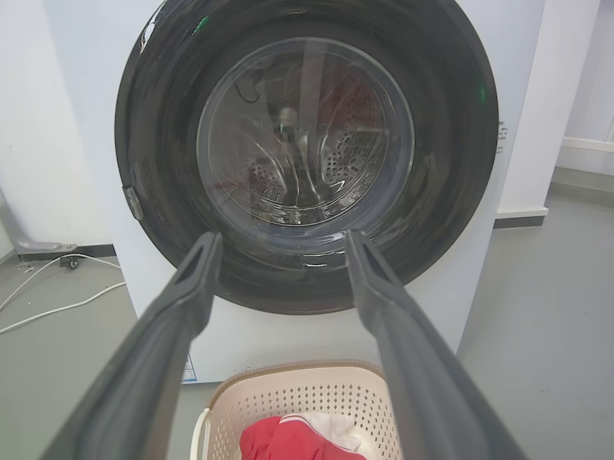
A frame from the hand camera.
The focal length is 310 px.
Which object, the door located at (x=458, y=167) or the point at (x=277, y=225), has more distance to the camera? point at (x=277, y=225)
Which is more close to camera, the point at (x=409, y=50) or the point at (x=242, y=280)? point at (x=409, y=50)
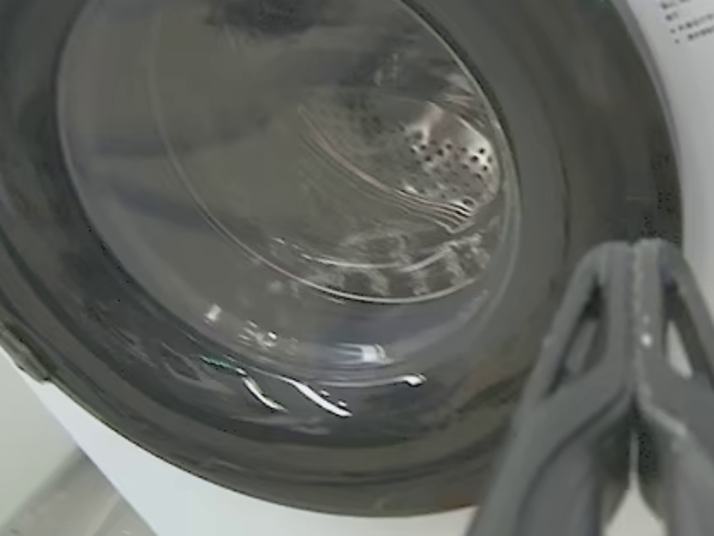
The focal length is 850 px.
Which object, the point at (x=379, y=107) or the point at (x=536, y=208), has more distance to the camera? point at (x=379, y=107)
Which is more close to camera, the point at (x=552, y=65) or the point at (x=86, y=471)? point at (x=552, y=65)
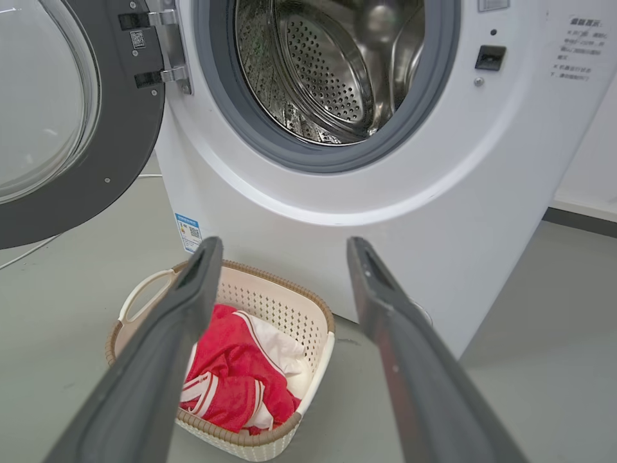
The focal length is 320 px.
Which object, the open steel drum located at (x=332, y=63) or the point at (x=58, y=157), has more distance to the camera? open steel drum located at (x=332, y=63)
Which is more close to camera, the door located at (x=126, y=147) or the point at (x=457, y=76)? point at (x=457, y=76)
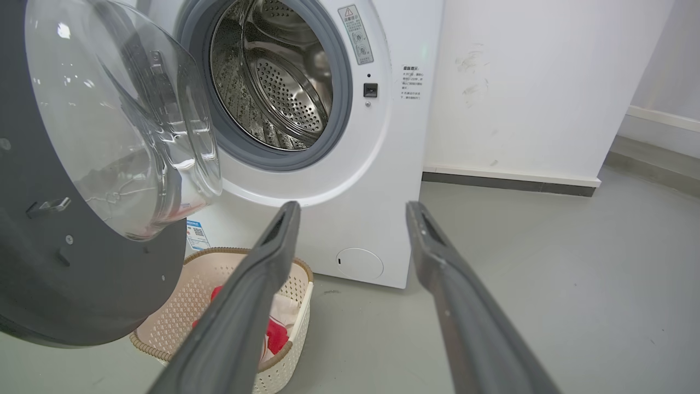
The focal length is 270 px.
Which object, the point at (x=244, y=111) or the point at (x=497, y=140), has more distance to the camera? point at (x=497, y=140)
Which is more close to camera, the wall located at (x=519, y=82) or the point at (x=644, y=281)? point at (x=644, y=281)
